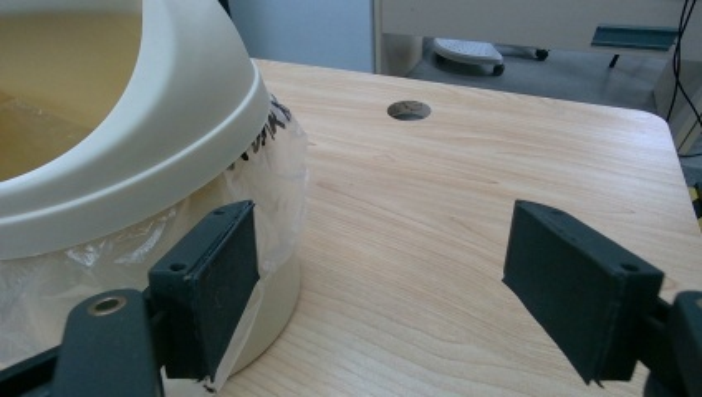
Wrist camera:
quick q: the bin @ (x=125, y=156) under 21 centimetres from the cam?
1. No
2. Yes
2
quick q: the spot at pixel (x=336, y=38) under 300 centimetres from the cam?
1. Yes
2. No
1
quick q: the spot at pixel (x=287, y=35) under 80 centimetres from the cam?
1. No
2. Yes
1
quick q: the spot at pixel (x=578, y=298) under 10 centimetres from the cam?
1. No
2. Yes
2
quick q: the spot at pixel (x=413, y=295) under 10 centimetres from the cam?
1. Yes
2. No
2
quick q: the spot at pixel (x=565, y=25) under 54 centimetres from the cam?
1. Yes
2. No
2
